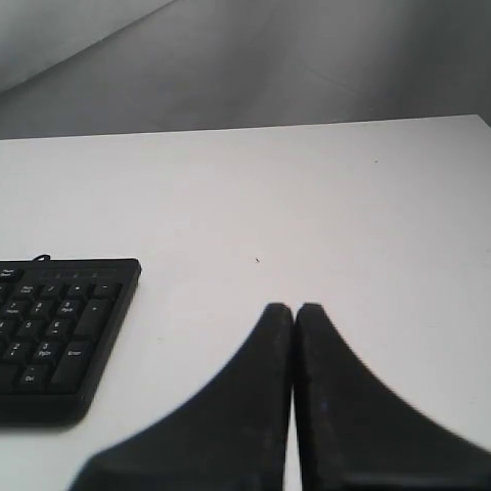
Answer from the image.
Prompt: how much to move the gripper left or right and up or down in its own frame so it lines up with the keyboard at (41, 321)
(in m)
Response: left by 0.163; down by 0.105

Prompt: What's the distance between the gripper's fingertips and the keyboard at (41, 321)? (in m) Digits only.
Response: 0.276

